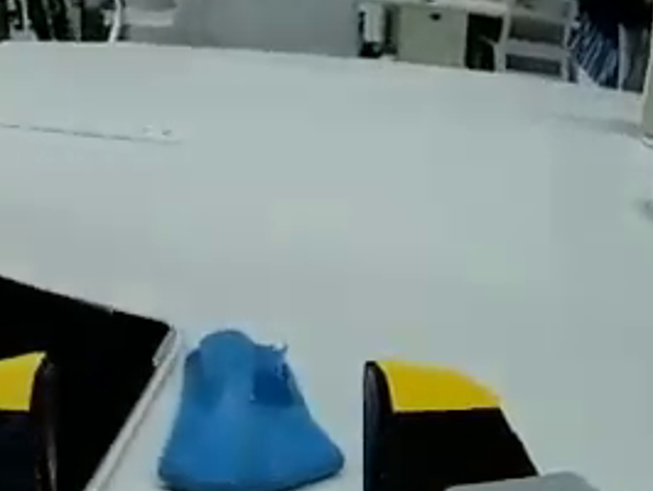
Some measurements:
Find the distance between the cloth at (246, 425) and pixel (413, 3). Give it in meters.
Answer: approx 2.933 meters
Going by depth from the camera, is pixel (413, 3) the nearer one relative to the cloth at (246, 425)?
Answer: no
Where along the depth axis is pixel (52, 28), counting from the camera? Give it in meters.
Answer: Somewhere near 3.614 meters.
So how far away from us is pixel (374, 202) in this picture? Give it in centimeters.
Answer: 53.4 centimeters.
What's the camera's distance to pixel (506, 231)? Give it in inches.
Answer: Maybe 19.7 inches.
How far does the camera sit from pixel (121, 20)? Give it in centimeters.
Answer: Estimated at 222.3 centimeters.
